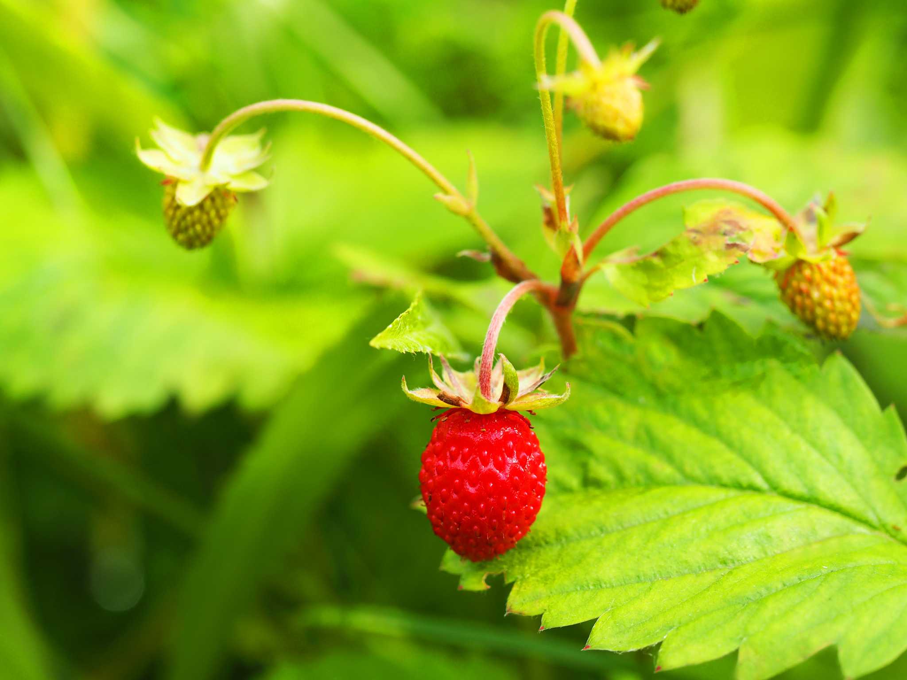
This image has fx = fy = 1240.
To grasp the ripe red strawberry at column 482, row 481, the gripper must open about 1.2 cm.
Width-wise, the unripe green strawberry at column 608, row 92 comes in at 0.8 cm.
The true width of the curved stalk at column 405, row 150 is 0.1 cm.
